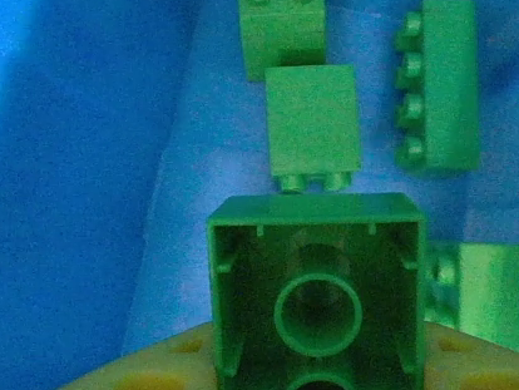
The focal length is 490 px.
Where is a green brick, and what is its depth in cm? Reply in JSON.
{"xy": [436, 39], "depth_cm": 17.7}
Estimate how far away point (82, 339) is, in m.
0.150
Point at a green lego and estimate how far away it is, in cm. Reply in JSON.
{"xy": [317, 275], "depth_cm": 7.0}
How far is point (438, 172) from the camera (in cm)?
18.2
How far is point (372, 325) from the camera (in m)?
0.083
